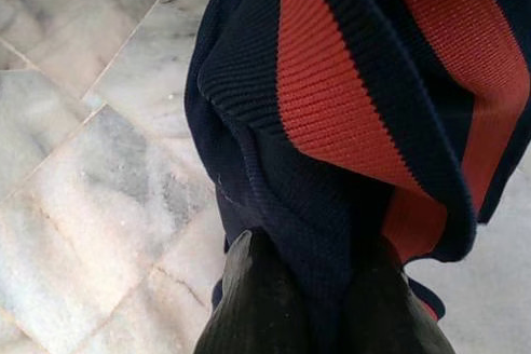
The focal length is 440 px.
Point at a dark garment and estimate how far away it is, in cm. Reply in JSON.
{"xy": [368, 93], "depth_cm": 5.7}
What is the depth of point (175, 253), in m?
0.68
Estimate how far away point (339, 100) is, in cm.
5.8
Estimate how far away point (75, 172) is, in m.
0.72
